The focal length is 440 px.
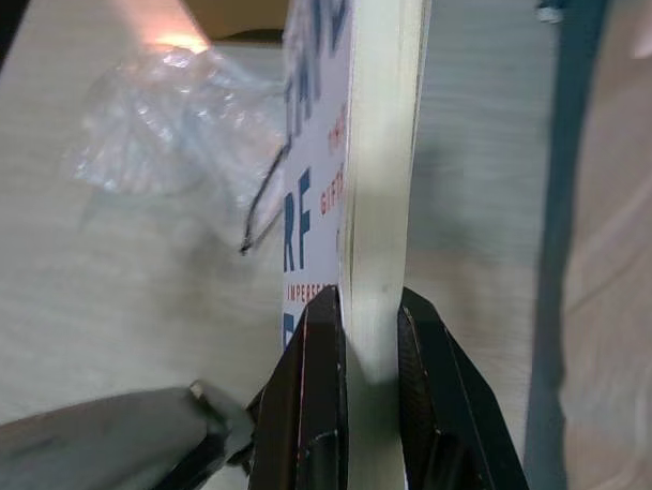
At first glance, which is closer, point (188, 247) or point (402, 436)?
point (402, 436)

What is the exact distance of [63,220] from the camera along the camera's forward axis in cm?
88.7

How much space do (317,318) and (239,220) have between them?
28.59 inches

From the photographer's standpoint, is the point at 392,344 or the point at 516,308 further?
the point at 516,308

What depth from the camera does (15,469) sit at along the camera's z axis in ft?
0.77

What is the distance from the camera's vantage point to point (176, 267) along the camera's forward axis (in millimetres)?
812

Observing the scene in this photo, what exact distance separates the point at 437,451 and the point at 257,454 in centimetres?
2.8

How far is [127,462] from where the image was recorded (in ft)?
0.95

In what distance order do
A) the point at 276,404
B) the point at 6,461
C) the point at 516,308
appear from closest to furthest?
the point at 276,404 → the point at 6,461 → the point at 516,308

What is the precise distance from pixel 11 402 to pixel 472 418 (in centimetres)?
102.2

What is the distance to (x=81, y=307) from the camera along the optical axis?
84.3 centimetres

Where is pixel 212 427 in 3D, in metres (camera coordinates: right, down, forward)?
(-0.101, 0.161, 0.381)

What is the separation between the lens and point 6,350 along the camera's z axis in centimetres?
86.0

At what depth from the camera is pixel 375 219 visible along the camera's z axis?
85 millimetres

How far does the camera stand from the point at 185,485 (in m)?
0.34

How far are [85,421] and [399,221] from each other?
11.51 inches

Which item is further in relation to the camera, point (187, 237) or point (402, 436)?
point (187, 237)

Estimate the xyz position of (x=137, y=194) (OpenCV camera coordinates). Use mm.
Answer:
(-378, -101, 864)

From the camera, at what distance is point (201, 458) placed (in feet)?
1.15

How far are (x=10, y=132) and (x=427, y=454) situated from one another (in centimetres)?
117.9

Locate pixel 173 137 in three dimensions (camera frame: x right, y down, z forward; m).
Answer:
(-0.297, -0.209, 0.839)

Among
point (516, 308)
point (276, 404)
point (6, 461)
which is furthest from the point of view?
point (516, 308)
